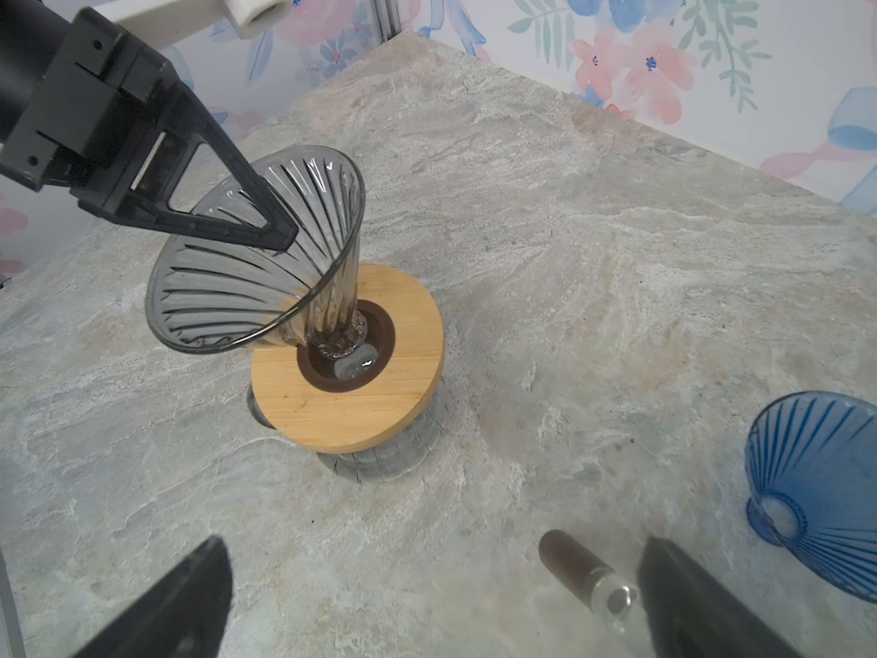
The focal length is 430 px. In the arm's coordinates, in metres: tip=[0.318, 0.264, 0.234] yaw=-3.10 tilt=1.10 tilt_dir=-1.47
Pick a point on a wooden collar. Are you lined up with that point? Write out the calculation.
Wooden collar: pixel (360, 397)
Going straight down, the gripper lands at: (473, 619)
Error right in the image ≈ -0.054 m
Error up in the image ≈ 0.094 m
Image right, in the arm's axes = (cos(yaw), sin(yaw)) = (cos(-3.10), sin(-3.10)) = (-0.999, -0.042)
Image up, in the arm's axes = (-sin(yaw), cos(yaw)) = (0.042, -0.999)
Move = error right × image right + error up × image up = -0.054 × (-0.999, -0.042) + 0.094 × (0.042, -0.999) = (0.058, -0.092) m
Goal = tip + move = (0.318, 0.264) + (0.058, -0.092) = (0.376, 0.172) m
Distance to move = √(0.058² + (-0.092)²) = 0.109 m
Lined up (within 0.02 m)? 0.109 ≥ 0.02, so no
